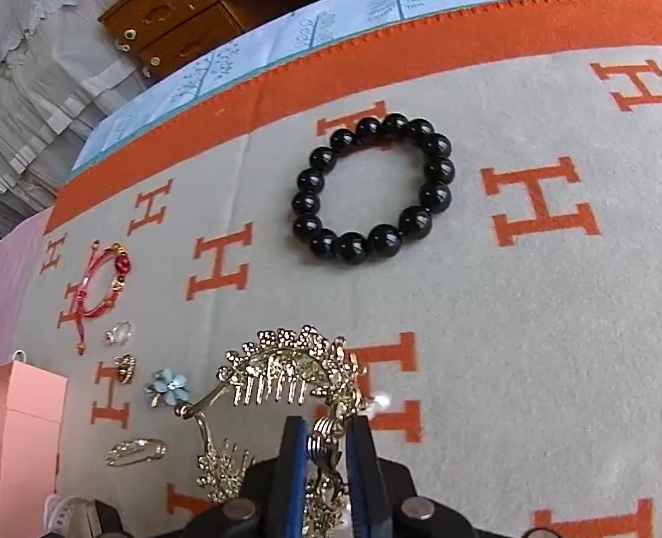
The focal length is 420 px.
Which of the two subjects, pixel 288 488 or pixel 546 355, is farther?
pixel 546 355

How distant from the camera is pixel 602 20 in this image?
19.7cm

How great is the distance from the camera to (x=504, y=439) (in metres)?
0.128

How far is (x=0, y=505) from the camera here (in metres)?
0.176

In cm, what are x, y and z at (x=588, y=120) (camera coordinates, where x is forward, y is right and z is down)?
(17.0, 12.9, -7.9)

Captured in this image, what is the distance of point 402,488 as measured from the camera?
3.16 inches

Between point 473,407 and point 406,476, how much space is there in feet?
0.210

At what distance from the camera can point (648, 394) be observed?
11.0 cm

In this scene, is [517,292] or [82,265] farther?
[82,265]

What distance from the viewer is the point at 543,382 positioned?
13.1 centimetres

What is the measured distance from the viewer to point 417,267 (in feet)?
0.579

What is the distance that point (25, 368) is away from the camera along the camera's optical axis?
9.11 inches

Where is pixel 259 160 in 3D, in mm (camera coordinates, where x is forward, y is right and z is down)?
(263, -46, -72)

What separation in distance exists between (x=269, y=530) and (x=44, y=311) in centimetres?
37.6

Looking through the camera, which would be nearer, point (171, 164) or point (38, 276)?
point (171, 164)

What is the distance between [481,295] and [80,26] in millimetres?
1394

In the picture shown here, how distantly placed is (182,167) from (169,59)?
1010 mm

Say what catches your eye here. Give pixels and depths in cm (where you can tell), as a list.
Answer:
- black bead bracelet [371, 186]
- gold hair comb ornament [283, 362]: 14.0 cm
